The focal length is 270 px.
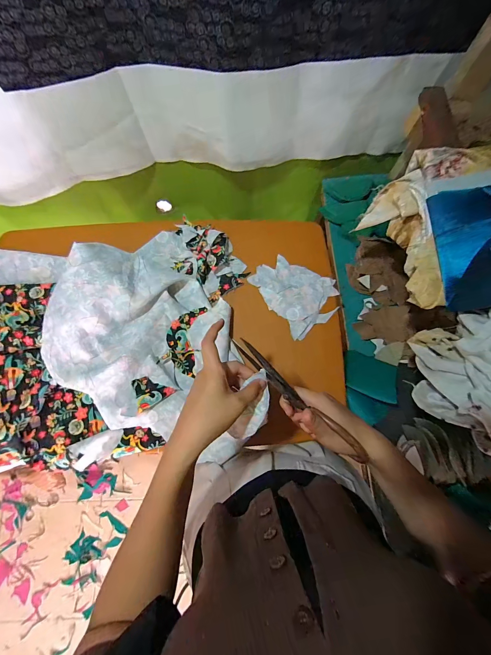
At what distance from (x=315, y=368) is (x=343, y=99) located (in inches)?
24.66

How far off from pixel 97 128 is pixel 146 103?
0.131 m

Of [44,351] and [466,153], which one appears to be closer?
[466,153]

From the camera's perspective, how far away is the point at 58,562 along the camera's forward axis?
1.036 meters

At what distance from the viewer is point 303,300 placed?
0.567m

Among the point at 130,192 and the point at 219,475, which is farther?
the point at 130,192

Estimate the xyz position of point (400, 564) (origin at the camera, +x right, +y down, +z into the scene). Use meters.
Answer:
(0.120, 0.183, 0.206)

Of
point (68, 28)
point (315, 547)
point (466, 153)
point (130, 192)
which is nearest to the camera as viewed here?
point (315, 547)

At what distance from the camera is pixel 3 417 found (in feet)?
1.641

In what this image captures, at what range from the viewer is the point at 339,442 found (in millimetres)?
285

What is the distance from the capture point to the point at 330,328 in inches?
21.87

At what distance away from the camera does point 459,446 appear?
53.6 centimetres

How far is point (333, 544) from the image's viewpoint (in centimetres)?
22.6

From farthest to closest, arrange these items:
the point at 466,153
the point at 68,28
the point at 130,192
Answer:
the point at 130,192 > the point at 68,28 > the point at 466,153

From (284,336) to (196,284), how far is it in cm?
21.3

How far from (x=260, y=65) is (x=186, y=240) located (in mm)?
359

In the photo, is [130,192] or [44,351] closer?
[44,351]

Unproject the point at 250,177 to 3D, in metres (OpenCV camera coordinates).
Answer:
(0.014, -0.449, 0.799)

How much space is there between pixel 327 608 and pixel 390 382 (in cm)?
46.3

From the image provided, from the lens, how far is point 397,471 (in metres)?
0.292

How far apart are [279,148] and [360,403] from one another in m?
0.671

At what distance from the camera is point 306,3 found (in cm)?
44.2

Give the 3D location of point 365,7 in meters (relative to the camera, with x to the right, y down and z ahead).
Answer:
(0.203, -0.540, 0.452)
